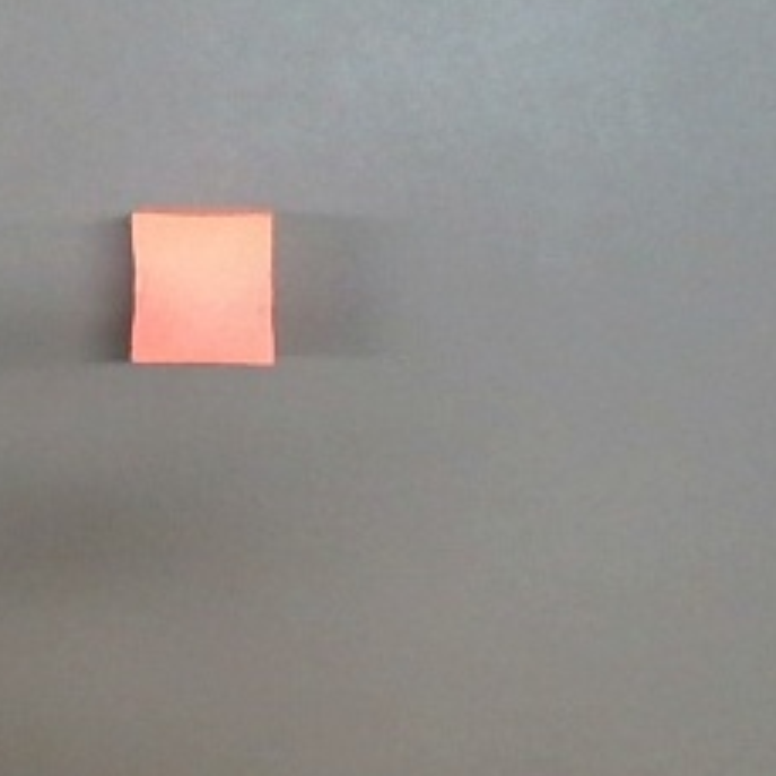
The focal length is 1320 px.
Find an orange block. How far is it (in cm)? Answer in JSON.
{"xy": [205, 262], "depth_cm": 54.6}
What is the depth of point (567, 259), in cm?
59.3
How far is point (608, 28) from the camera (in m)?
0.576
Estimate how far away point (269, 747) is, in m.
0.635
